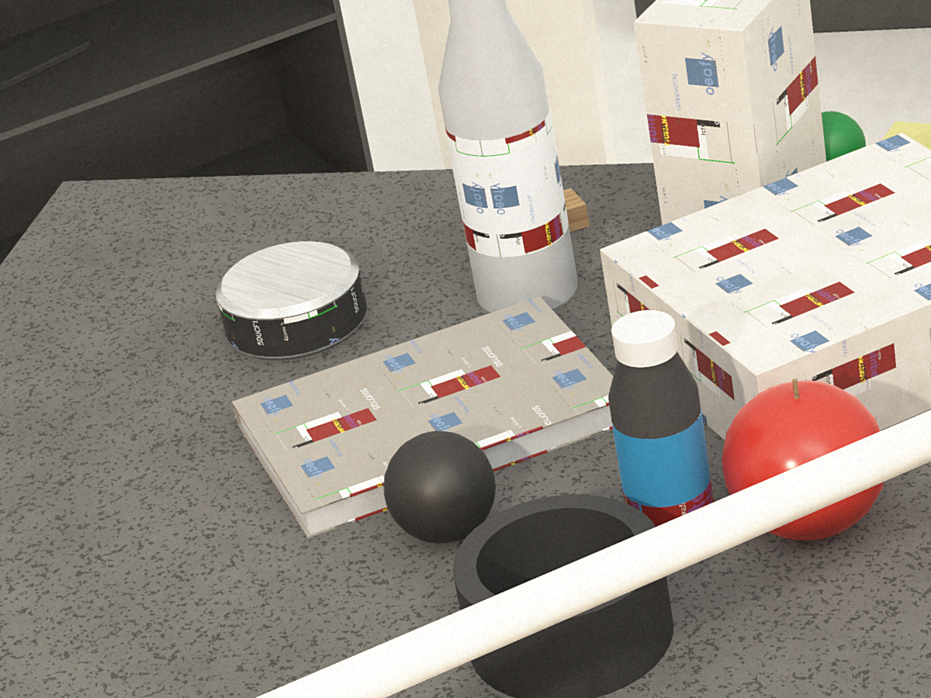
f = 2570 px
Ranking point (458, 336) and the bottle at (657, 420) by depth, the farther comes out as point (458, 336).
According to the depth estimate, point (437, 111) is 9 ft from the camera.
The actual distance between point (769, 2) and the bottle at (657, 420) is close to 1 ft.
